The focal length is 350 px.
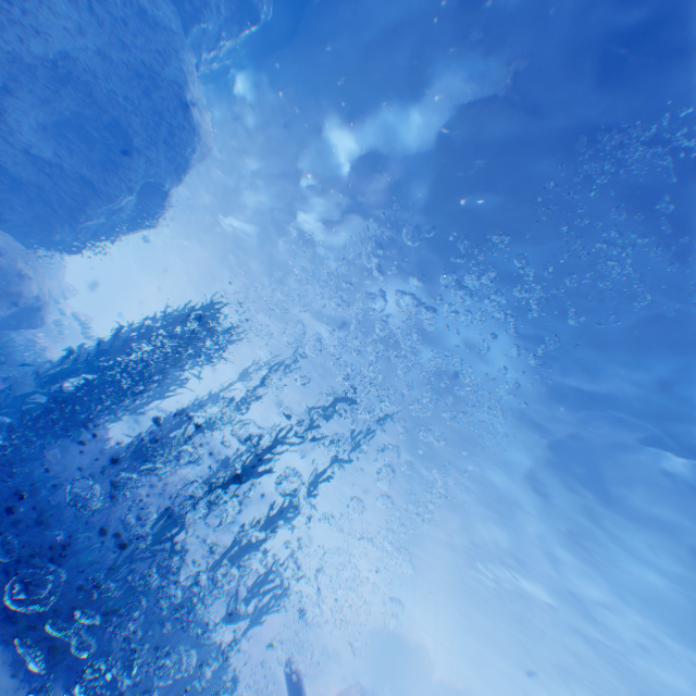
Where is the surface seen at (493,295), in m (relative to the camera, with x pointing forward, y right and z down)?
(10.78, 4.50, -1.63)

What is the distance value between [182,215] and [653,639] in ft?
118

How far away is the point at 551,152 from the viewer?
7754 mm

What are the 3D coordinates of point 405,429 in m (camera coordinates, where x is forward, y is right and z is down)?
(19.42, 3.19, 4.52)

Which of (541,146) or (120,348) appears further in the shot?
(120,348)

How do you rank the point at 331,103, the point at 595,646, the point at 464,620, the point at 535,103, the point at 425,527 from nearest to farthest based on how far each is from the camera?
the point at 535,103
the point at 331,103
the point at 595,646
the point at 425,527
the point at 464,620

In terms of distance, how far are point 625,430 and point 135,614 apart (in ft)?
44.5

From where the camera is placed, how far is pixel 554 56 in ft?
22.6

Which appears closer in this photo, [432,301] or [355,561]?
[432,301]

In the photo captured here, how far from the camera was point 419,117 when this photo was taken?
950cm

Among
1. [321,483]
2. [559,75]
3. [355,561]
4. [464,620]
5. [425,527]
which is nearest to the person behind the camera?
[559,75]

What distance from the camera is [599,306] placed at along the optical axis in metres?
8.73

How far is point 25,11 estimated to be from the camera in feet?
24.9

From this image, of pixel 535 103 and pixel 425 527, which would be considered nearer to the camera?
pixel 535 103

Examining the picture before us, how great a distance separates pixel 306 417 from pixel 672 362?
901 centimetres

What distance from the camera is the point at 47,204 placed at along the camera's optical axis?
34.0ft

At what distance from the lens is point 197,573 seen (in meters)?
18.8

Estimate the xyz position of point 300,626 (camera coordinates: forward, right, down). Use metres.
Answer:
(25.02, -3.40, 20.05)

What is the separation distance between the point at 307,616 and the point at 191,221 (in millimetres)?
31535

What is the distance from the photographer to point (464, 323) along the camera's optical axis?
12.2 metres

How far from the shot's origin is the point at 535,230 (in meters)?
8.87

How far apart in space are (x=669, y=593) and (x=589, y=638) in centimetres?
788

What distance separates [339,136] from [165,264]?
34.5m
